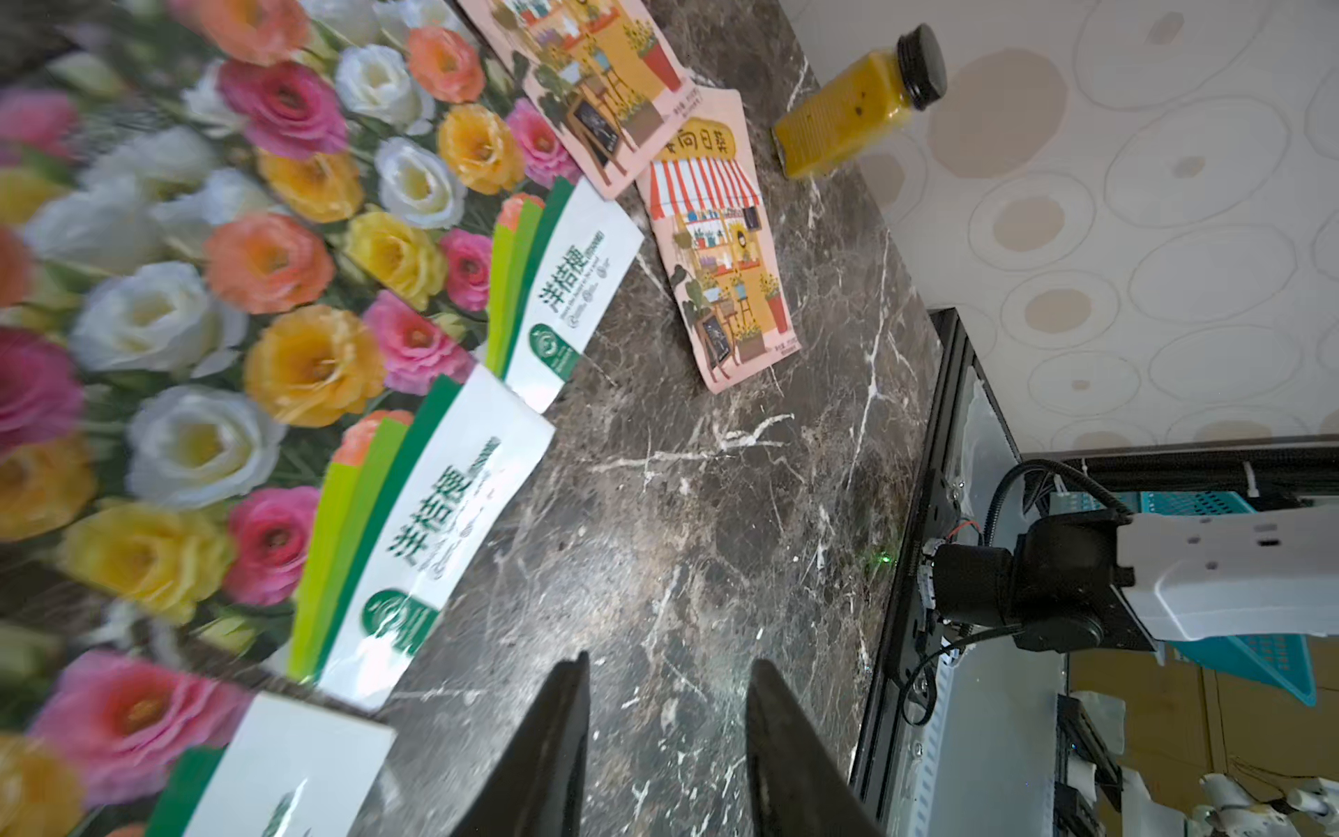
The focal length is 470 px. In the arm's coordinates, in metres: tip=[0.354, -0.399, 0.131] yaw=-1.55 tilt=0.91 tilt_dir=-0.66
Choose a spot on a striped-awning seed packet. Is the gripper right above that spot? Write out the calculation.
Striped-awning seed packet: pixel (699, 181)
Spot straight below the gripper: (476, 601)
Error right in the image: about 0.117 m
Error up in the image: about 0.223 m
Image right, in the arm's axes = (cos(yaw), sin(yaw)) = (cos(-1.55), sin(-1.55)) = (0.021, -1.000)
Image up, in the arm's axes = (-sin(yaw), cos(yaw)) = (1.000, 0.021)
Move = error right * image right + error up * image up = 0.117 * (0.021, -1.000) + 0.223 * (1.000, 0.021) = (0.225, -0.112) m
New position = tip + move = (0.354, -0.399) + (0.225, -0.112) = (0.579, -0.511) m
Length of the move = sqrt(0.225^2 + (-0.112)^2) = 0.251 m
Lined up (within 0.02 m)? 0.251 >= 0.02, so no
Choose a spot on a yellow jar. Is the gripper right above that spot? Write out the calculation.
Yellow jar: pixel (895, 82)
Spot straight below the gripper: (476, 601)
Error right in the image: about 0.210 m
Error up in the image: about 0.284 m
Image right, in the arm's axes = (cos(yaw), sin(yaw)) = (cos(-1.55), sin(-1.55)) = (0.021, -1.000)
Image up, in the arm's axes = (-sin(yaw), cos(yaw)) = (1.000, 0.021)
Move = error right * image right + error up * image up = 0.210 * (0.021, -1.000) + 0.284 * (1.000, 0.021) = (0.288, -0.204) m
New position = tip + move = (0.354, -0.399) + (0.288, -0.204) = (0.642, -0.603) m
Length of the move = sqrt(0.288^2 + (-0.204)^2) = 0.353 m
Lined up (within 0.02 m)? 0.353 >= 0.02, so no
